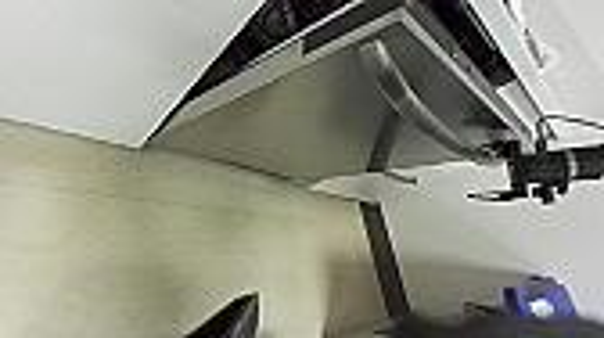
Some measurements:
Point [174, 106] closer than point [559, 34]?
Yes.
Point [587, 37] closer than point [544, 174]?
No.
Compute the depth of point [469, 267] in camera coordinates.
Approximately 1.228 m.
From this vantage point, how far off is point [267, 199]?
Approximately 1.233 m.
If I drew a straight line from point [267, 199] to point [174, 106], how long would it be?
Approximately 0.619 m.
